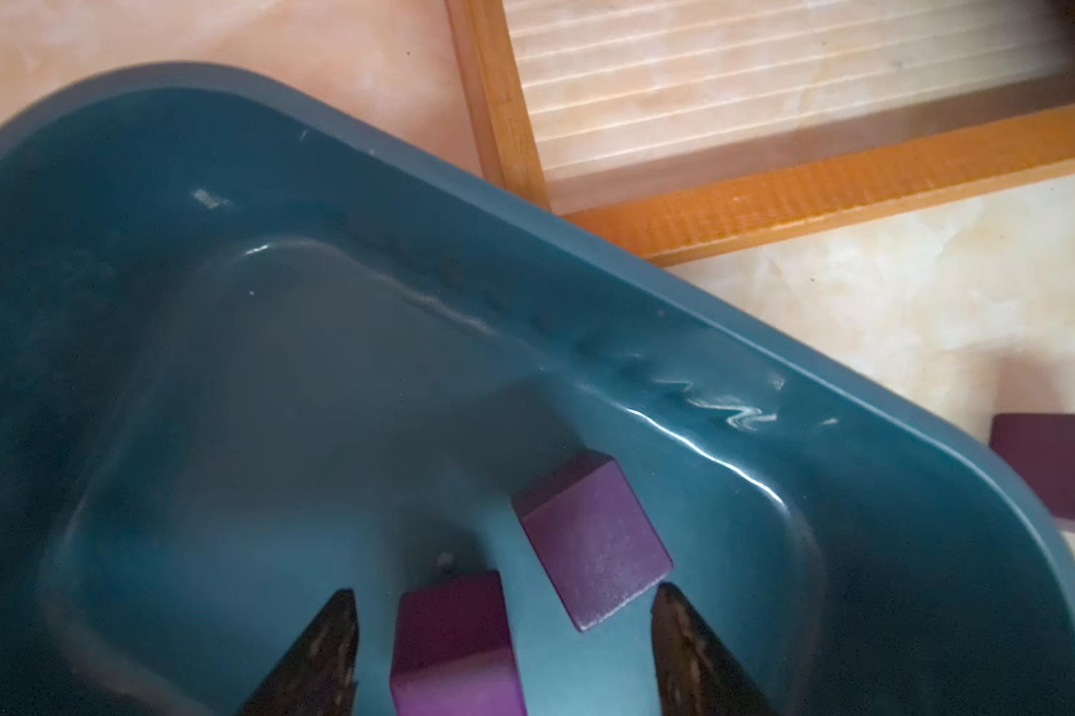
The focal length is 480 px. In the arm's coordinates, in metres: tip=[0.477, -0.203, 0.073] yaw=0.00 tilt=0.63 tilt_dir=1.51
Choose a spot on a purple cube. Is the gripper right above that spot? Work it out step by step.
Purple cube: pixel (601, 552)
Spot straight below the gripper: (492, 539)
Gap right in the picture ~ 0.026 m
Gap up in the picture ~ 0.003 m
Picture right, in the arm's axes = (cos(yaw), sin(yaw)) = (cos(0.00), sin(0.00)) = (1.000, 0.000)
Picture up, in the arm's axes = (-sin(yaw), cos(yaw)) = (0.000, 1.000)
Move = gap right * picture right + gap up * picture up = 0.026 * (1.000, 0.000) + 0.003 * (0.000, 1.000) = (0.026, 0.003) m
New position = tip + move = (0.477, -0.203) + (0.026, 0.003) = (0.503, -0.200) m
Length of the move = sqrt(0.026**2 + 0.003**2) = 0.026 m
Lined up (within 0.02 m)? 0.026 >= 0.02, so no
